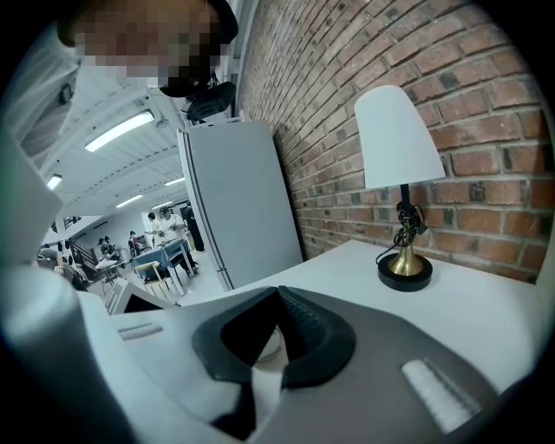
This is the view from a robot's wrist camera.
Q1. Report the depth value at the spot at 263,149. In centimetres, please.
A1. 73.1 centimetres

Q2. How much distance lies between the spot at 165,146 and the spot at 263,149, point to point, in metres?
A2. 3.176 metres

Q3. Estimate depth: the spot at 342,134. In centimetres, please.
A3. 38.3 centimetres

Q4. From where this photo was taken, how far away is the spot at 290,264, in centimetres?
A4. 84.6 centimetres

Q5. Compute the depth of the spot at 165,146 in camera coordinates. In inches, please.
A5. 88.4 inches

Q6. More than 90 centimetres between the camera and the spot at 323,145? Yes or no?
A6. No

